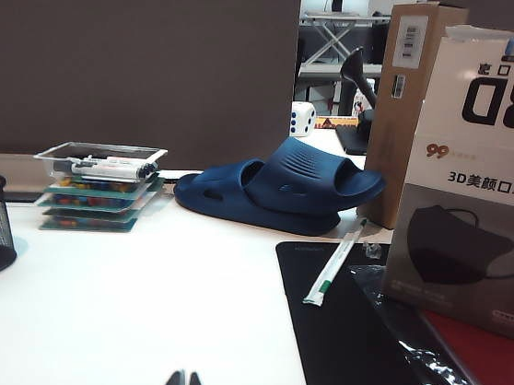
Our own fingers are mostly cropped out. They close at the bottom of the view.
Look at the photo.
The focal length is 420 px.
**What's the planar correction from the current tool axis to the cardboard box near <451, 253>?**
To line the gripper up with the cardboard box near <451, 253> in its own frame, it should move 20.9 cm to the right and 14.3 cm down.

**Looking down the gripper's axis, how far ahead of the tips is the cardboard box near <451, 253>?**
To be level with the cardboard box near <451, 253>, the gripper must still advance 25.0 cm.

